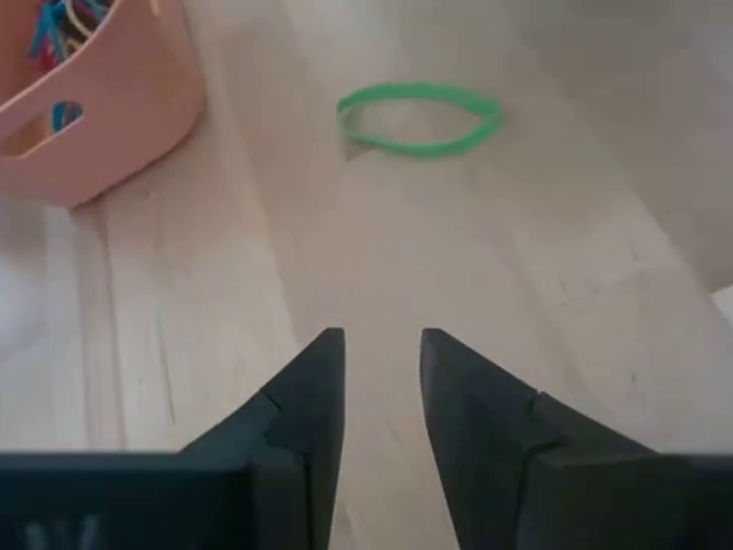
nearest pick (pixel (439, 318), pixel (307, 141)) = Pixel (439, 318)
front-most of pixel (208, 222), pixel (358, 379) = Pixel (358, 379)
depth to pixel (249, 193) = 24cm
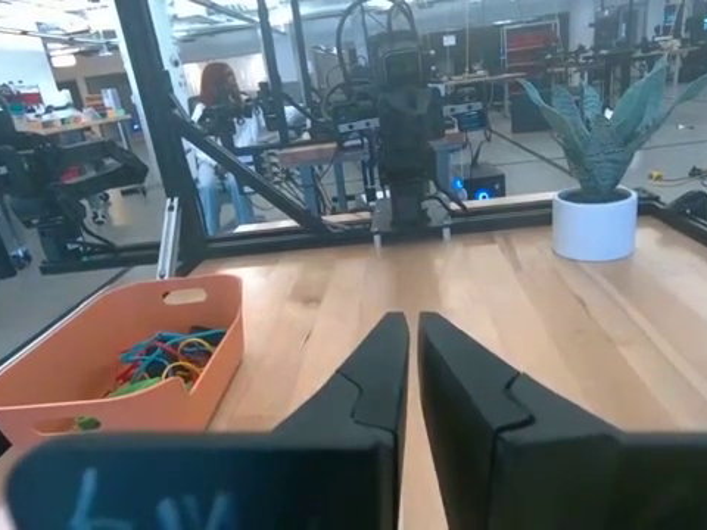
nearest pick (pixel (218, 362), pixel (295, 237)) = Pixel (218, 362)
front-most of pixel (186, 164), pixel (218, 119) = Pixel (186, 164)
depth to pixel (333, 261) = 72cm
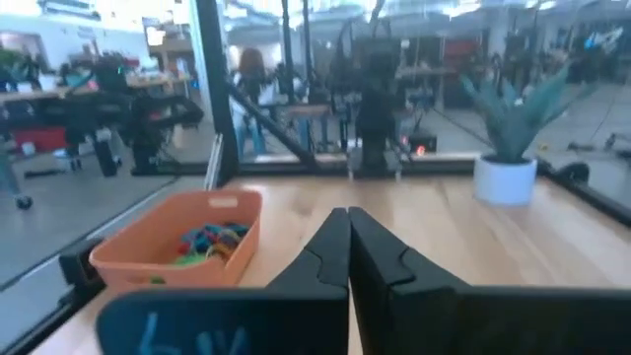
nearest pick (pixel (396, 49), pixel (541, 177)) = Pixel (396, 49)
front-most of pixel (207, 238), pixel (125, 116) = Pixel (207, 238)
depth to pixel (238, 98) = 77cm
